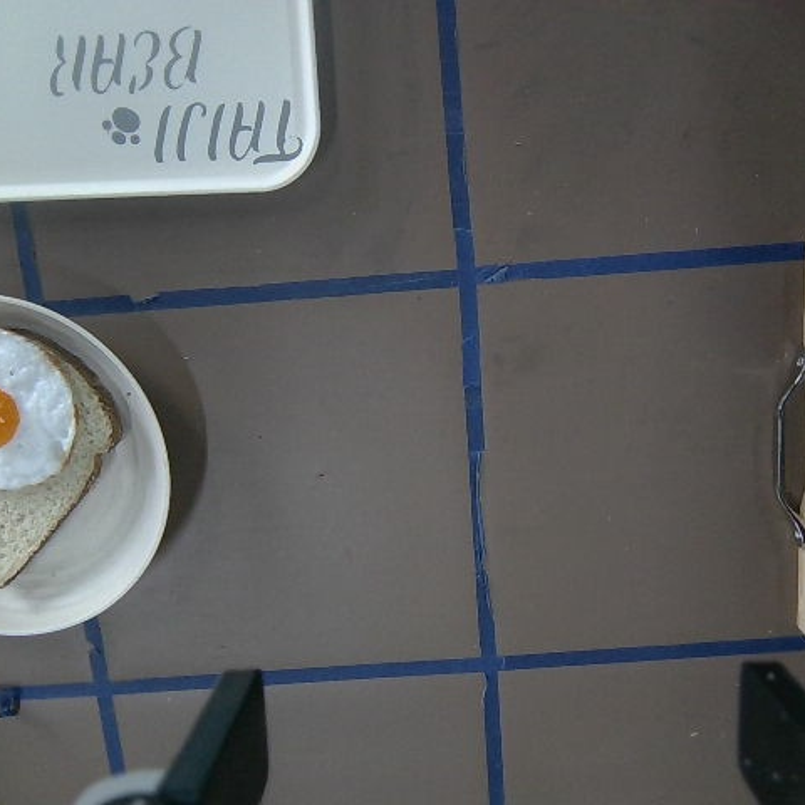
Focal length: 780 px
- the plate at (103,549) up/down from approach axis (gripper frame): Down by 6.3 cm
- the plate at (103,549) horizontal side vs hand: Left
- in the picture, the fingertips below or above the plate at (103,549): Below
